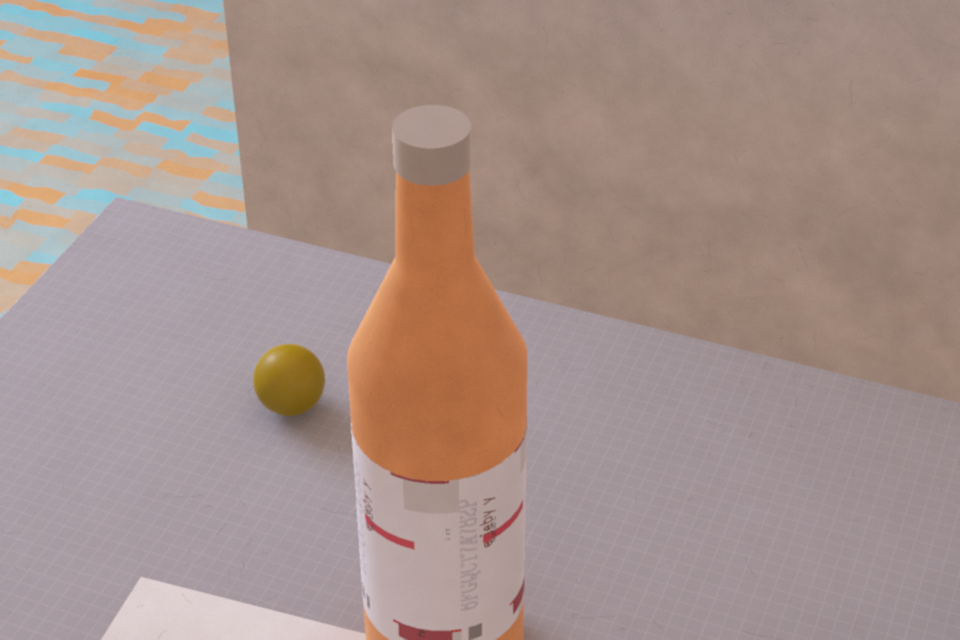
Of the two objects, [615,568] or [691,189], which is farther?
[691,189]

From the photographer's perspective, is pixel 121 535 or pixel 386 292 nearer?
pixel 386 292

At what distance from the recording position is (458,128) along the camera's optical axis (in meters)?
0.692

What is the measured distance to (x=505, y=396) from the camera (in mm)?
747

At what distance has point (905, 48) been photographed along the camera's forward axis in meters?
1.101

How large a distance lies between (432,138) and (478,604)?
234 mm

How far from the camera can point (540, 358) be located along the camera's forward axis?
105.2 centimetres

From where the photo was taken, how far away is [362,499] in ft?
2.611

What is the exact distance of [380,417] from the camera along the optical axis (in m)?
0.748

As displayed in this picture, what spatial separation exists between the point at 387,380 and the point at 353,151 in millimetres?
599

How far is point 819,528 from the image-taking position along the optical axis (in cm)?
94.6

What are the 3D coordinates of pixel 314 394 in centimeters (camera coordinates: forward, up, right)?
(99.8, -4.1, -9.1)

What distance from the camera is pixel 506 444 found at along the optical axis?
765 mm

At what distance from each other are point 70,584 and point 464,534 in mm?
245

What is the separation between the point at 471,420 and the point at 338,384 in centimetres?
30.3

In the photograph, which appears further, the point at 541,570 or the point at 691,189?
the point at 691,189

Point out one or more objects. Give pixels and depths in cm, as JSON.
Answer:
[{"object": "ball", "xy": [289, 379], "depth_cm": 98.8}]

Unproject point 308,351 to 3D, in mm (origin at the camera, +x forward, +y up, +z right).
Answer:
(1003, -17, -94)
